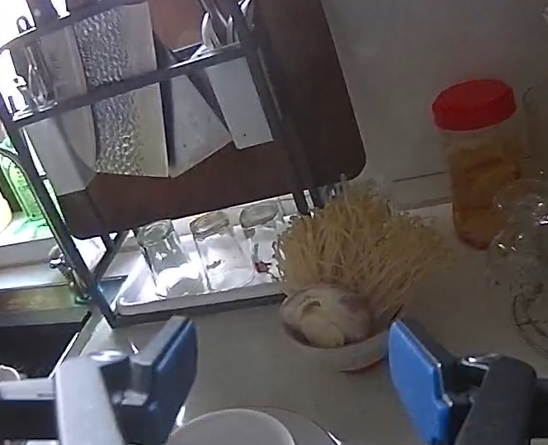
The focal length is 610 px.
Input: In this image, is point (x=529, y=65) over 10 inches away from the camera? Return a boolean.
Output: True
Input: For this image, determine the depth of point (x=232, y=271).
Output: Point (x=232, y=271) sits about 28.8 inches away.
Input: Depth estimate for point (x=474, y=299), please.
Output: The depth is 23.1 inches.
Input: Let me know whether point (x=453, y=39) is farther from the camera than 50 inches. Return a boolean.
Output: False
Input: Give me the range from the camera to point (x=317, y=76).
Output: Roughly 25.2 inches from the viewpoint.
